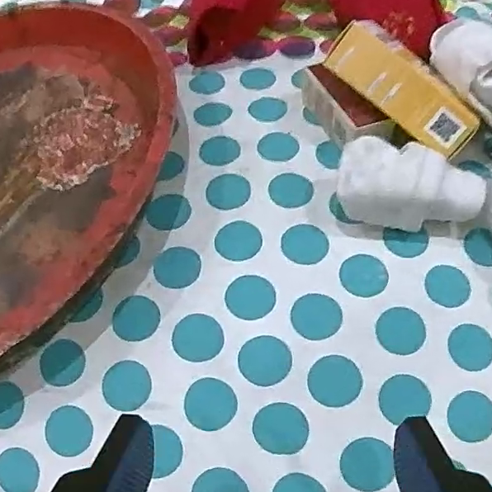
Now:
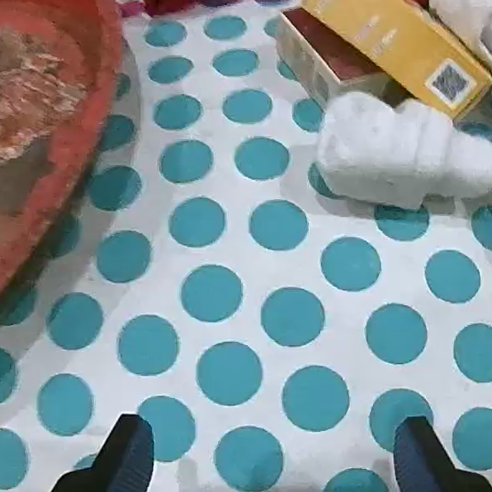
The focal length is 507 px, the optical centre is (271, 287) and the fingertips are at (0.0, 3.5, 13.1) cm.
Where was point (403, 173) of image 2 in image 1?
[405, 201]
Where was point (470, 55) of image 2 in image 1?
[461, 104]
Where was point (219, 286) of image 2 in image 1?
[256, 291]
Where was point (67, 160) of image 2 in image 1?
[132, 187]
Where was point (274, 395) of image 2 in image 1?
[301, 378]
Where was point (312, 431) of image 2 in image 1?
[331, 406]
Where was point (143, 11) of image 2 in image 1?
[186, 62]
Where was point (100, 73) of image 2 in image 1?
[158, 116]
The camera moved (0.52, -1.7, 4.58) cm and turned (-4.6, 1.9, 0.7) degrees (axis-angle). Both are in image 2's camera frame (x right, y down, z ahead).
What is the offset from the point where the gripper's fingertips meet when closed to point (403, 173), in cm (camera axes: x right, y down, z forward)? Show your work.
In image 1: (405, 201)
Lens distortion: small
With the camera's turn undone = (405, 201) rotated by (4.6, -1.9, -0.7) degrees = (388, 158)
Disparity in x = 388 - 403 = -15 px
Pixels from centre = 388 - 271 = 117 px
Depth = (focal length * move right - pixels from centre * move ahead) / disparity = (507 * 0.52 - 117 * 4.58) / (-15) = (263.64 - 535.86) / (-15) = -272.22 / (-15) = 18.1 cm
Right of the camera ~ 4.9 cm
Down from the camera ~ -4.3 cm
Offset = (right, down, depth) - fingertips = (4.9, -4.3, 18.1) - (0.0, 3.5, 13.1) = (4.9, -7.8, 5.0) cm
Would the fingertips close on that exact spot? no
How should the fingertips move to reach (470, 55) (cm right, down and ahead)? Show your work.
In image 1: (461, 104)
Lens distortion: too large to triangulate
Estimated depth ~ 19.1 cm
Right of the camera ~ 8.6 cm
Down from the camera ~ -10.0 cm
Offset = (right, down, depth) - fingertips = (8.6, -10.0, 19.1) - (0.0, 3.5, 13.1) = (8.6, -13.5, 6.0) cm
Would the fingertips close on that exact spot? no
